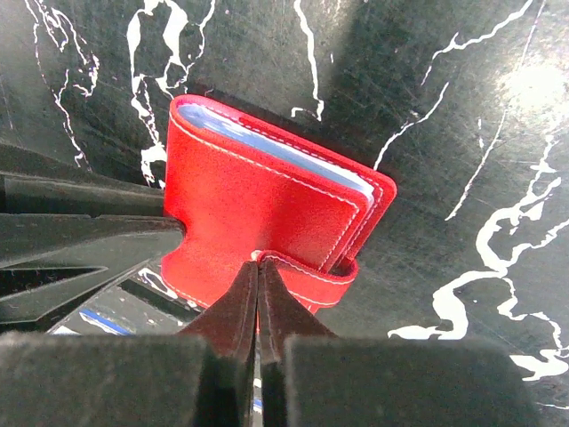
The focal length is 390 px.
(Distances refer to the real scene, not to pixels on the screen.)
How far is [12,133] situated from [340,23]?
6.63 inches

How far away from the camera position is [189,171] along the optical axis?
13.7 centimetres

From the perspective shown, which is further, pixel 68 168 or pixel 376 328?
pixel 376 328

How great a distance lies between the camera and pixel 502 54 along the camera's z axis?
0.318 feet

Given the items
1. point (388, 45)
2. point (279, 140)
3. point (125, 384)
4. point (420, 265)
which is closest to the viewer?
point (125, 384)

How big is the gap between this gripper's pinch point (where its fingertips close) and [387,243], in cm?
5.0

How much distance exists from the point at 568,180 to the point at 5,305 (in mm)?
188

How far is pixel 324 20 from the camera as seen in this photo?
104mm

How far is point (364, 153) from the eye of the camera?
0.127m

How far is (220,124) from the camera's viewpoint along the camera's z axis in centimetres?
12.5

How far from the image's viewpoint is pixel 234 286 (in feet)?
0.359

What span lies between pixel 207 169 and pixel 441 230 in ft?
0.276

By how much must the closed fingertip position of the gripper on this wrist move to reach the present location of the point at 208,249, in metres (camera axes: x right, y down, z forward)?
(-0.022, -0.005, 0.014)

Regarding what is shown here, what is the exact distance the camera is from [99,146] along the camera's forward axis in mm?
166

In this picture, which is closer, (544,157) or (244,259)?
(544,157)

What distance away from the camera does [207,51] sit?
4.75 inches

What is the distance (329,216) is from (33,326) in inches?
5.09

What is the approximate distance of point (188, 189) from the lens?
0.144m

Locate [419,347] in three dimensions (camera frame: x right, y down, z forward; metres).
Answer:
(0.011, 0.011, 0.033)

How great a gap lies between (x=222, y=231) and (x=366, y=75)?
79 millimetres

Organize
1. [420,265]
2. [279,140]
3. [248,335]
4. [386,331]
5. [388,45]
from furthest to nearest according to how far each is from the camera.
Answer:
[386,331] → [420,265] → [279,140] → [388,45] → [248,335]

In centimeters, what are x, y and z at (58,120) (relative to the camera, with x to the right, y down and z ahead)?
(-10.0, -4.1, 16.4)

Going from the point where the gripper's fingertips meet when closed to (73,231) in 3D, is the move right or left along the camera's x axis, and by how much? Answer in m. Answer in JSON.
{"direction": "left", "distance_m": 0.065}

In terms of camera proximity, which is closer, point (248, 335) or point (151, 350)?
point (151, 350)

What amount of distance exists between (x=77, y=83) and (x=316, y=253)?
11.4 centimetres

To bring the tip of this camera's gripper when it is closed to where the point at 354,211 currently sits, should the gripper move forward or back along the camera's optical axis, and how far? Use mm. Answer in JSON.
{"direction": "back", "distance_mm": 26}

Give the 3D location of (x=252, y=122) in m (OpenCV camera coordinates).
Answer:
(-0.011, -0.030, 0.126)
